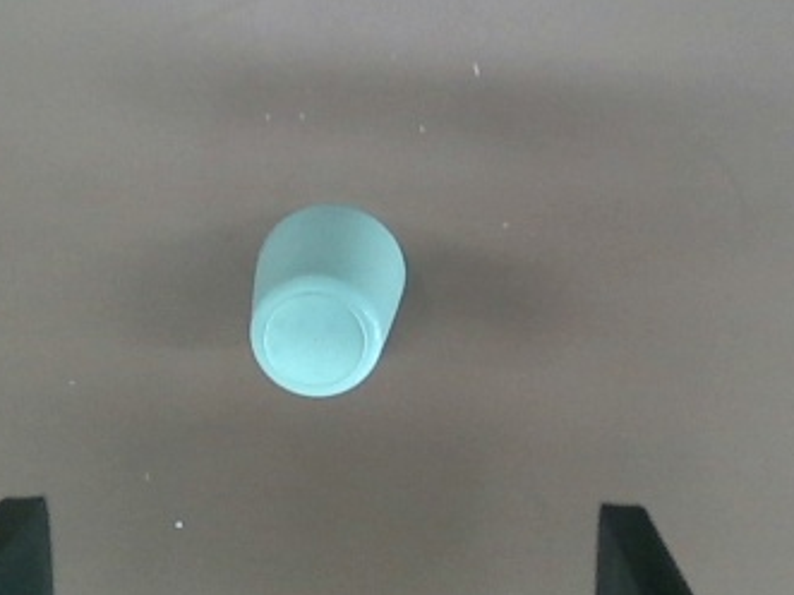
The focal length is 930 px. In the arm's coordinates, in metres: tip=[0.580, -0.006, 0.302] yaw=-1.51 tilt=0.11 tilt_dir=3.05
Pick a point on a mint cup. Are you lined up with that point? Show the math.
Mint cup: at (329, 305)
Spot straight below the gripper: (376, 170)
Offset right in the image ≈ -0.019 m
Offset up in the image ≈ -0.041 m
Image right, in the arm's axes = (cos(yaw), sin(yaw)) = (cos(-1.51), sin(-1.51)) = (0.061, -0.998)
Image up, in the arm's axes = (-sin(yaw), cos(yaw)) = (0.998, 0.061)
Move = offset right × image right + offset up × image up = -0.019 × (0.061, -0.998) + (-0.041) × (0.998, 0.061) = (-0.042, 0.016) m
Goal = tip + move = (0.580, -0.006) + (-0.042, 0.016) = (0.538, 0.010) m
Distance to move = √((-0.042)² + 0.016²) = 0.045 m
Lined up (within 0.02 m)? 0.045 ≥ 0.02, so no
